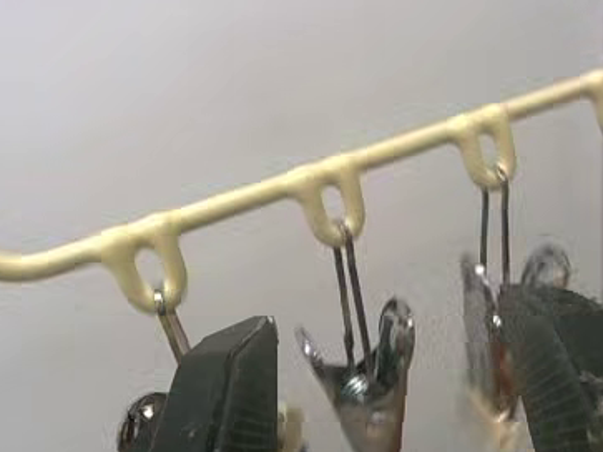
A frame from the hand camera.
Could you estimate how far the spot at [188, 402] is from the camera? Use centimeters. The range from the camera to the spot at [188, 402] is 7.8 cm.
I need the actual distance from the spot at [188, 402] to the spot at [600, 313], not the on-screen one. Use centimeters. The distance from the spot at [188, 402] to the spot at [600, 313] is 5.4 cm.
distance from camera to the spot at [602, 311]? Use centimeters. The distance between the lens and the spot at [602, 311] is 8.5 cm.
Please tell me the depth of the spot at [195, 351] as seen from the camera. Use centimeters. The camera depth at the spot at [195, 351] is 8.9 cm.
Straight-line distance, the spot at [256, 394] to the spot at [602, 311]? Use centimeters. The real-world distance between the spot at [256, 394] and the spot at [602, 311] is approximately 4.7 cm.
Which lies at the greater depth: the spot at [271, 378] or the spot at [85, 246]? Seen from the camera, of the spot at [271, 378] and the spot at [85, 246] the further one is the spot at [85, 246].
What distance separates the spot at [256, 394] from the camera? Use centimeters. Measured from the camera, the spot at [256, 394] is 8.7 cm away.
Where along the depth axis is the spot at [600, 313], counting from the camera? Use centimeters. The estimated depth of the spot at [600, 313] from the camera is 8.4 cm.
